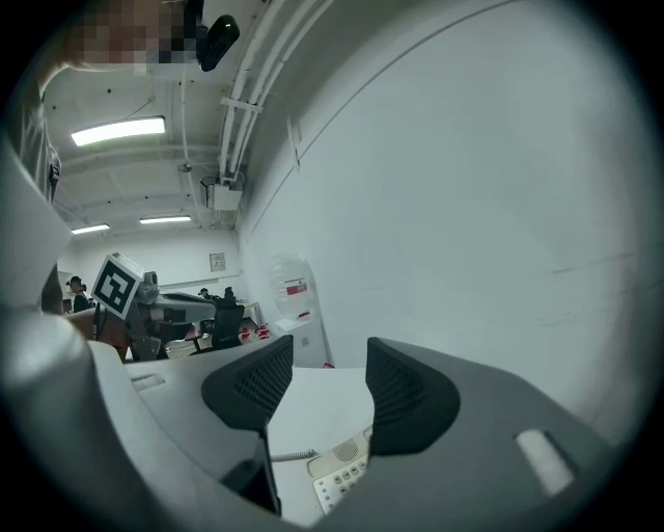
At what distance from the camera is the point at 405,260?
1.939 feet

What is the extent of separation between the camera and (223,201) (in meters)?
2.55

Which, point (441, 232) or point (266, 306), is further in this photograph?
point (266, 306)

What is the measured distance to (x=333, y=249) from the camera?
935 mm

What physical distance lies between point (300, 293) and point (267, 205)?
1358 millimetres

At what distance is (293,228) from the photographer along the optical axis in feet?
4.37

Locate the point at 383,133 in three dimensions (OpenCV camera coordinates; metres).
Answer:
(0.234, -0.579, 0.567)

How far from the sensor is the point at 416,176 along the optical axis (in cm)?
50.3

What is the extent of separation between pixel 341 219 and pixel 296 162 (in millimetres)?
758

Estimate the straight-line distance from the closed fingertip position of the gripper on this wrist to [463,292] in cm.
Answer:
55.1

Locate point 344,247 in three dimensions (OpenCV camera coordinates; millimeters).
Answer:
(76, -82, 858)

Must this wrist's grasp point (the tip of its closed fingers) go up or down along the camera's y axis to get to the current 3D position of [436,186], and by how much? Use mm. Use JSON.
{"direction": "up", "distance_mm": 319}

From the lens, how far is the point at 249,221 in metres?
2.78

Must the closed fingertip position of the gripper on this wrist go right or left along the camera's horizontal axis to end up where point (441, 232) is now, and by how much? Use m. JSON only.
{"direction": "right", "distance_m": 0.385}

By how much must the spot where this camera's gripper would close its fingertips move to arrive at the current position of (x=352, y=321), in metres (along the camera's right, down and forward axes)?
(0.129, 0.287, 0.765)

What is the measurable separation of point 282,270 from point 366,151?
0.89m

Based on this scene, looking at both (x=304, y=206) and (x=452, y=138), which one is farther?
(x=304, y=206)

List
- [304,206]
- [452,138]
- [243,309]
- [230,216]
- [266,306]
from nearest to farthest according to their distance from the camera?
1. [452,138]
2. [304,206]
3. [243,309]
4. [266,306]
5. [230,216]

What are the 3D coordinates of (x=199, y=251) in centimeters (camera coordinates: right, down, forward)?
(-384.0, -31.5, 380.2)

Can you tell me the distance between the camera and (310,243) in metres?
1.13

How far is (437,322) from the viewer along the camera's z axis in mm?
500

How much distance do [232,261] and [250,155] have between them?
3306mm

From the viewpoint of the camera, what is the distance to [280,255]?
3.698 ft

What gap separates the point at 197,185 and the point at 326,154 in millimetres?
2821

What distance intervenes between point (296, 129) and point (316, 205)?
89.2 centimetres

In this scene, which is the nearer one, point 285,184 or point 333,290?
point 333,290

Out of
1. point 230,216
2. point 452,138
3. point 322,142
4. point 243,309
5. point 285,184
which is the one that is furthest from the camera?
point 230,216
